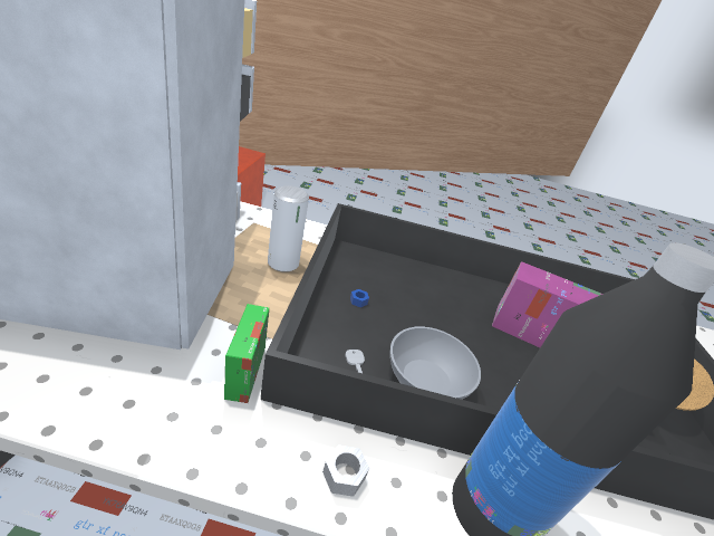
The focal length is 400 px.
<question>Given the can at [287, 228] and the box at [245, 353], return the one farther from the camera.</question>
<answer>can</answer>
<question>need distance the spot at [427, 294] to the box at [245, 353]
(in millimetres)</question>
<answer>368</answer>
<question>Which is closest to the camera between the spot at [427, 294] and the nut at [354, 462]?</question>
<answer>nut at [354, 462]</answer>
<question>depth of the bowl at [434, 362]
(in millimetres)</question>
<answer>553</answer>
